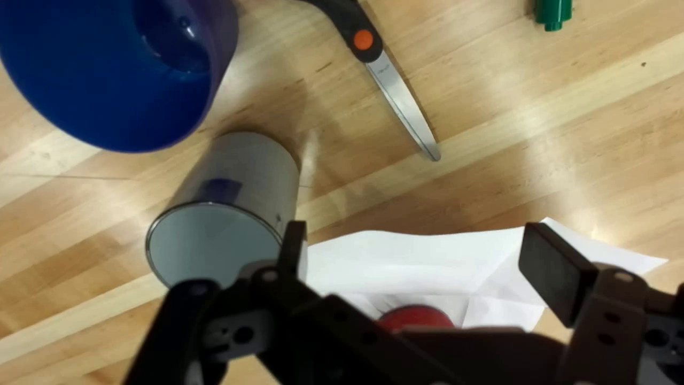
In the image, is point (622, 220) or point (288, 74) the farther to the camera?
point (622, 220)

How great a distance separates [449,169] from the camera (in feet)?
0.932

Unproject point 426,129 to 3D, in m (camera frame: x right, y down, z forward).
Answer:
(0.055, -0.042, 0.260)

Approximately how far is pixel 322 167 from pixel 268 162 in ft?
0.185

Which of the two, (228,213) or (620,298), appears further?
(228,213)

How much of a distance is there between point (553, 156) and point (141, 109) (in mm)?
266

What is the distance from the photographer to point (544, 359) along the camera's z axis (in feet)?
0.279

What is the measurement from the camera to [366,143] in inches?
10.72

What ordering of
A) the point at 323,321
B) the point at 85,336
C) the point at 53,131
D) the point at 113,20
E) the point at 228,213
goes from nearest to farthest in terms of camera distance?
the point at 323,321 → the point at 228,213 → the point at 113,20 → the point at 53,131 → the point at 85,336

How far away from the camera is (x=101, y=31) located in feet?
0.668

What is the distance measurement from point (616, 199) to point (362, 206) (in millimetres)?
194

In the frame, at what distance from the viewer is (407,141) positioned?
27.2cm

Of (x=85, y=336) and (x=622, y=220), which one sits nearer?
(x=622, y=220)

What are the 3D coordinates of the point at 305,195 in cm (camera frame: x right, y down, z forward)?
(-2.8, 0.2, 29.4)

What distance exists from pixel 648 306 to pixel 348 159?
196 mm

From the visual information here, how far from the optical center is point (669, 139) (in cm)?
27.4

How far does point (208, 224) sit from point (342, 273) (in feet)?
0.486

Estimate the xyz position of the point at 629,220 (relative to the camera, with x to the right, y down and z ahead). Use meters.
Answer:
(0.227, 0.022, 0.310)

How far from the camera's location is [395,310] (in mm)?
351

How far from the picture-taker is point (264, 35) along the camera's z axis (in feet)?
0.776

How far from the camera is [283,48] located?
0.789 ft

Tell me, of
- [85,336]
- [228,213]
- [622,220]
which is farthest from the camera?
[85,336]

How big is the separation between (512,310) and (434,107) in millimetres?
203
